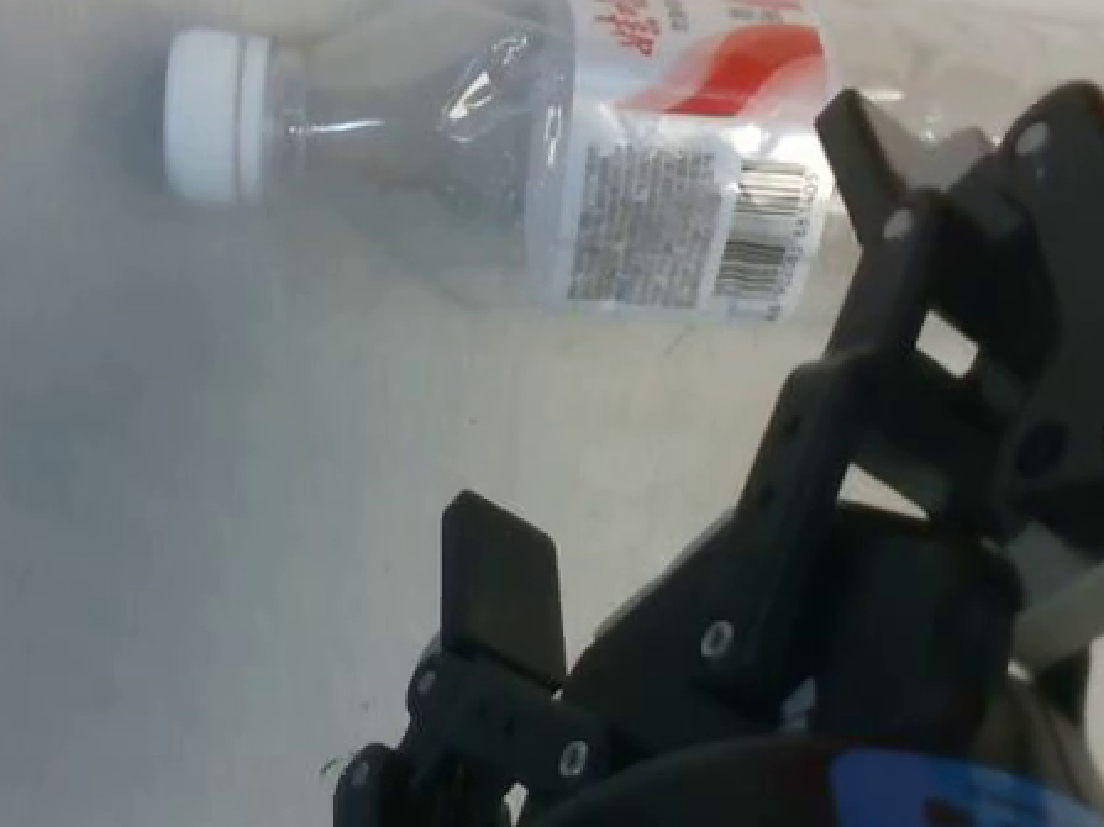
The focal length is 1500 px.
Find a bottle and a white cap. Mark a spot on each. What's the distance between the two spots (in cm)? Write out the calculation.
Bottle: at (579, 141), depth ≈ 26.6 cm
White cap: at (218, 72), depth ≈ 27.7 cm
Difference in the image plane ≈ 6.7 cm
Depth difference = 27.7 - 26.6 = 1.1 cm
Total distance = √(difference in the image plane² + depth difference²) = √(6.7² + 1.1²) = 6.8 cm
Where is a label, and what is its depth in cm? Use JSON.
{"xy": [695, 178], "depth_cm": 26.8}
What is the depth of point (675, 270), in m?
0.28
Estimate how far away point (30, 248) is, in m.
0.34
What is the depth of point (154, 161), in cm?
32.8
